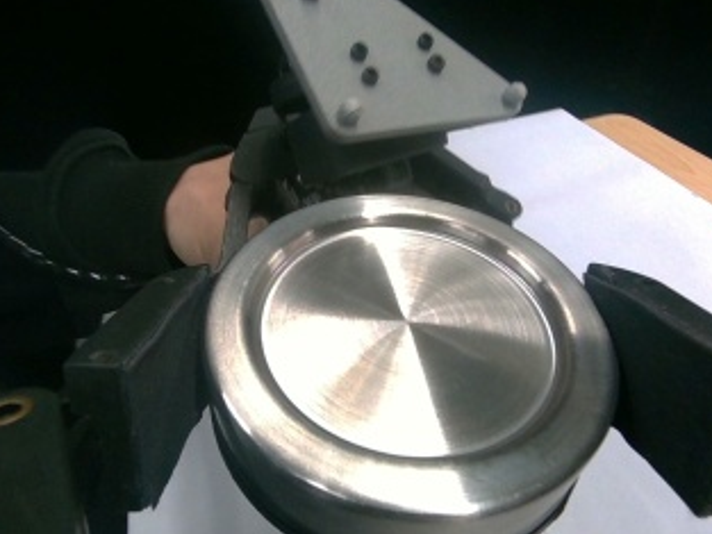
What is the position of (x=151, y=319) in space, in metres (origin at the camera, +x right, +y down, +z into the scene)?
(-0.030, 0.008, 0.071)

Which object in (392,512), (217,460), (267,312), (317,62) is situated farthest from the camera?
(217,460)

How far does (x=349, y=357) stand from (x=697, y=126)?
4.567 feet

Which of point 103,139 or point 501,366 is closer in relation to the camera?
point 501,366

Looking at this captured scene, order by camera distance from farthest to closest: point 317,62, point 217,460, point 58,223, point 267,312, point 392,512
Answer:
point 217,460
point 58,223
point 317,62
point 267,312
point 392,512

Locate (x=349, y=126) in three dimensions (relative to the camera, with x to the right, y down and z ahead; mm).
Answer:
(-2, -33, 117)

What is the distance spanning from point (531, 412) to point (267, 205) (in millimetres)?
119

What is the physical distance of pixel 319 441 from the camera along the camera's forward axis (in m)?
0.067

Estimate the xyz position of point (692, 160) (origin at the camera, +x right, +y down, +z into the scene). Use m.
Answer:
(0.357, -0.113, 0.523)

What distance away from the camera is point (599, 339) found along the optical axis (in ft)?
0.262

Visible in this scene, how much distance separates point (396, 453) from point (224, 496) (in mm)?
235

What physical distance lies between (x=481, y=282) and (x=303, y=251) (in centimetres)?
3.2

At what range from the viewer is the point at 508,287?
3.50 inches

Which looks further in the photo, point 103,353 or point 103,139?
point 103,139

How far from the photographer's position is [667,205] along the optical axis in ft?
1.467

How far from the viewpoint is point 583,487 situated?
26.1 centimetres

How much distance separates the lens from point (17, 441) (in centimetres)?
5.4

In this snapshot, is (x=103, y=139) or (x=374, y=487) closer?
(x=374, y=487)

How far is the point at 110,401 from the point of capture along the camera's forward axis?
60 millimetres

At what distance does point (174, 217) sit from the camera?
23.6 cm

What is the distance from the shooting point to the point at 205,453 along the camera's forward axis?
285mm

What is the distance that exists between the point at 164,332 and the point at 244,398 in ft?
0.048

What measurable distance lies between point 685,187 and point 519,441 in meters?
0.524
